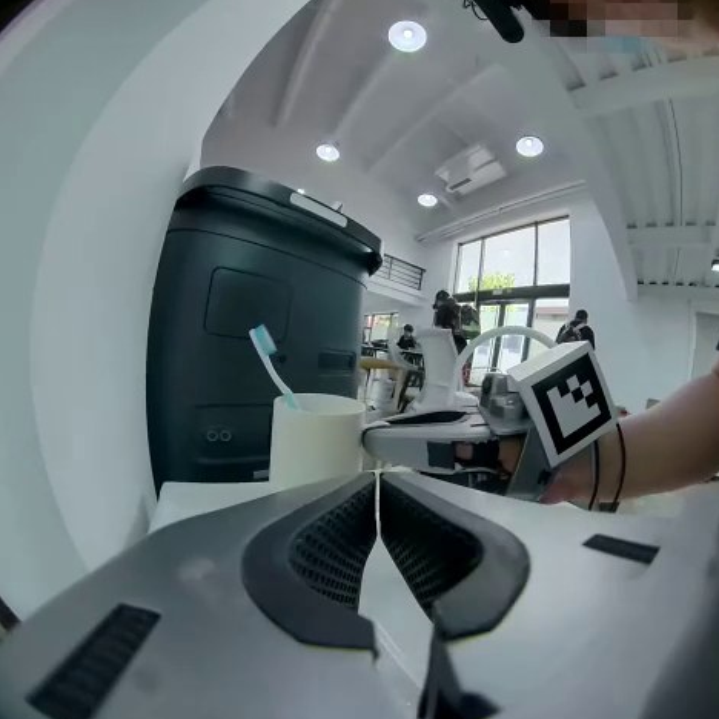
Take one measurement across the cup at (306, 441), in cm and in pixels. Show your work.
Physical size ≈ 7.3 cm
Edges: (272, 440), (361, 445)
Apparent size = sqrt((361 - 272)^2 + (445 - 440)^2) = 89 px
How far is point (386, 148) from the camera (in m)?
4.061
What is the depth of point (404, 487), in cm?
9.0
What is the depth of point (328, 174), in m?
4.583
